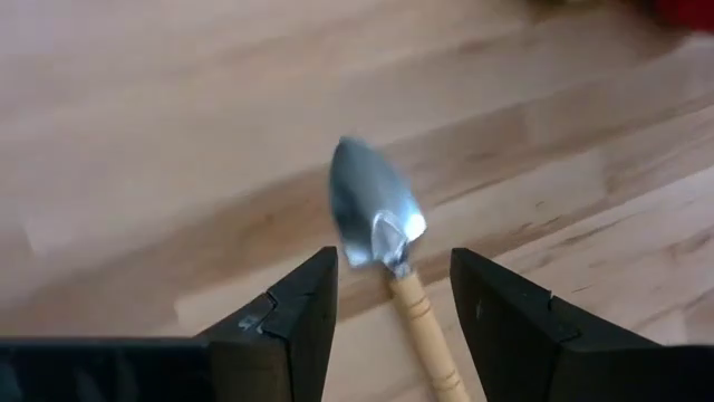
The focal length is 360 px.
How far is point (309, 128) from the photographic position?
0.666 feet

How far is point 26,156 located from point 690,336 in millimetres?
458

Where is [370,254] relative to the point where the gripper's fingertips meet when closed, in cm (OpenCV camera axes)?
(-0.3, 1.0, 10.1)

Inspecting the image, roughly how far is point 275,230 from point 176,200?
0.053 m

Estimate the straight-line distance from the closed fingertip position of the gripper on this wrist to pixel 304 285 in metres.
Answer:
0.039

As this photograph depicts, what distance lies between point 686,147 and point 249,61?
323 mm

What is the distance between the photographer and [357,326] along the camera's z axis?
21.7 centimetres

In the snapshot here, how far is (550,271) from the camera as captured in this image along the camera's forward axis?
24.9cm

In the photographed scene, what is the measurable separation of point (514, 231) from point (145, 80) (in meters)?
0.235

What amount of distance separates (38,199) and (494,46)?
0.876 feet

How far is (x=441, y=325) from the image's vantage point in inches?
9.10

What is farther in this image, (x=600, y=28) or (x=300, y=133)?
(x=600, y=28)

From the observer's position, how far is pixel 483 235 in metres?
0.234

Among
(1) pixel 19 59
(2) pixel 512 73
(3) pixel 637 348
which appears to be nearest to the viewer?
(3) pixel 637 348

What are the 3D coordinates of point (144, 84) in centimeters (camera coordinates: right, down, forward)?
(-10.9, -6.1, 18.1)

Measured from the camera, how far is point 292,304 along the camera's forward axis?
0.068 m

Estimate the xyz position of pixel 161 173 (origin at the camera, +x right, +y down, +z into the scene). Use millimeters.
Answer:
(-103, -16, 186)

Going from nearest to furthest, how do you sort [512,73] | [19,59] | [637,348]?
[637,348], [19,59], [512,73]

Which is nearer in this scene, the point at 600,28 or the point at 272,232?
the point at 272,232

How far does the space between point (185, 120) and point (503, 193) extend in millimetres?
195

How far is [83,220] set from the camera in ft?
0.585

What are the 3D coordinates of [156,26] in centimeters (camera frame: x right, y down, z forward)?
(-10.3, -9.0, 18.1)

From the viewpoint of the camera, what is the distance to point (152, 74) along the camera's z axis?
18.2cm

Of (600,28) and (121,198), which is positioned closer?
(121,198)

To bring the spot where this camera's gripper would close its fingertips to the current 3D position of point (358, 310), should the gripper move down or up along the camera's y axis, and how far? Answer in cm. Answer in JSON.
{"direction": "down", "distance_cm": 4.5}

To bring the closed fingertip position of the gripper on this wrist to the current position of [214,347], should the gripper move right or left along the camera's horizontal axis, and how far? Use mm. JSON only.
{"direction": "left", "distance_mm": 24}

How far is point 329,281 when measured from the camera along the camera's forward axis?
0.287 ft
